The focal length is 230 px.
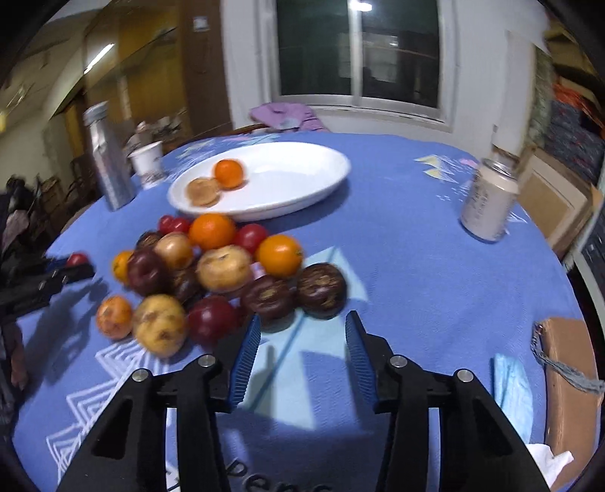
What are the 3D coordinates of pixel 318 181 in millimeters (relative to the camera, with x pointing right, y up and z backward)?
(21, 109, -319)

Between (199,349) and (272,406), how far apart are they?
68 mm

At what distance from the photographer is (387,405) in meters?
0.06

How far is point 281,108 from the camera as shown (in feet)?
3.30

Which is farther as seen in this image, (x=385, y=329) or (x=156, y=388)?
(x=385, y=329)

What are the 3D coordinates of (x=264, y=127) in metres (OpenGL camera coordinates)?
(-0.207, 0.687, -1.081)

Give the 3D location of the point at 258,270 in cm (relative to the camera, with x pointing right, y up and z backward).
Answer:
(-4.0, -1.1, -20.4)

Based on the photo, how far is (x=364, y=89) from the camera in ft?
3.63

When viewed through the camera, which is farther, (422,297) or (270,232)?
(270,232)

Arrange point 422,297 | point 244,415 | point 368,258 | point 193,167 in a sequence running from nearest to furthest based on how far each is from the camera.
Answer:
1. point 244,415
2. point 422,297
3. point 368,258
4. point 193,167

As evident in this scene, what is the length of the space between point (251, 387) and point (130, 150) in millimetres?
1601

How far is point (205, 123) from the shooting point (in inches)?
43.61

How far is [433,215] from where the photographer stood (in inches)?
10.42

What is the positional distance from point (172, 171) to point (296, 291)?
46.0cm

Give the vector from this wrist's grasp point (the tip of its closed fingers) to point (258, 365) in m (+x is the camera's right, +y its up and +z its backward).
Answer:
(-0.031, -0.035, -0.013)

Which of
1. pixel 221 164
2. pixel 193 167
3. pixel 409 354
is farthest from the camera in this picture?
pixel 193 167

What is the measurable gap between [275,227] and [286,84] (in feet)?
4.89

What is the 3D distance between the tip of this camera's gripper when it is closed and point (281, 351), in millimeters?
37

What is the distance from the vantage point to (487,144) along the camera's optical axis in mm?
940

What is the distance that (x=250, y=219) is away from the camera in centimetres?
23.2

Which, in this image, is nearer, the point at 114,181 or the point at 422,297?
the point at 422,297

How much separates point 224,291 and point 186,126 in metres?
1.28

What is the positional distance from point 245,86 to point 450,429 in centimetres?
164.6

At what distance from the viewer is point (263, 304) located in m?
0.16

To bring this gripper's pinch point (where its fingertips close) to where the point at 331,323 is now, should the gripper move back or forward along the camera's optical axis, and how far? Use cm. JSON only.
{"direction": "forward", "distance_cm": 3.4}

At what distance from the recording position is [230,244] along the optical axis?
204 mm

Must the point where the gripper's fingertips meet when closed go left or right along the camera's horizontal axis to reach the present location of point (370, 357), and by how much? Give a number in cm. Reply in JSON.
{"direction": "right", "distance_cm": 2.4}
